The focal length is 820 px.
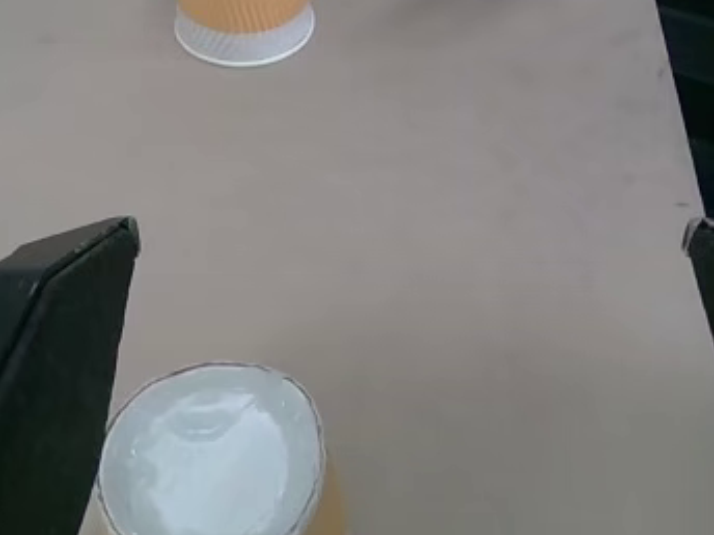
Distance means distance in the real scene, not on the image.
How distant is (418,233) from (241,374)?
149 mm

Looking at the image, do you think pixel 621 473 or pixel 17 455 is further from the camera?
pixel 621 473

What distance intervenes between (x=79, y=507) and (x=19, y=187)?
0.290 metres

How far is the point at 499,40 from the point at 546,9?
0.041 meters

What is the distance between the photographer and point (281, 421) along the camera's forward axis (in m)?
0.195

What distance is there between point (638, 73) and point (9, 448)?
1.289ft

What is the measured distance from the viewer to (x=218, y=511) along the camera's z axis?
18.0cm

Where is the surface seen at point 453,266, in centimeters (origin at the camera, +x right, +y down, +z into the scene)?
(3.8, -0.1, 32.6)

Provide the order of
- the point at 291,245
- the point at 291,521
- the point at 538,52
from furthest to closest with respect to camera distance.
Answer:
the point at 538,52
the point at 291,245
the point at 291,521

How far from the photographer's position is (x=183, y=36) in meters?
0.397

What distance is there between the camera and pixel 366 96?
0.385 metres

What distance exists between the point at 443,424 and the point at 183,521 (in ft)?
0.409

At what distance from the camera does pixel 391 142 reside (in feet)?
1.203

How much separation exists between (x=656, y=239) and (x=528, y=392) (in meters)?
0.096

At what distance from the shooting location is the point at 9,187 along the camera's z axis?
342 mm

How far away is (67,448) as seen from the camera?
7.8 cm

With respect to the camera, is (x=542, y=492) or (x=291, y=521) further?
(x=542, y=492)

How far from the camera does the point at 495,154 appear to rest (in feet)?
1.196

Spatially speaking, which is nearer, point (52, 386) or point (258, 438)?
point (52, 386)

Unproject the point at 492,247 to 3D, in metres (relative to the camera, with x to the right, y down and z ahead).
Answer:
(0.054, -0.008, 0.332)

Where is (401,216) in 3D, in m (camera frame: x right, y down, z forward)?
(0.018, -0.021, 0.340)

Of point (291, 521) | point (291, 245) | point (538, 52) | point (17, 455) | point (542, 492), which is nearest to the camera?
point (17, 455)

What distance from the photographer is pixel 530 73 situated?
40.0 cm
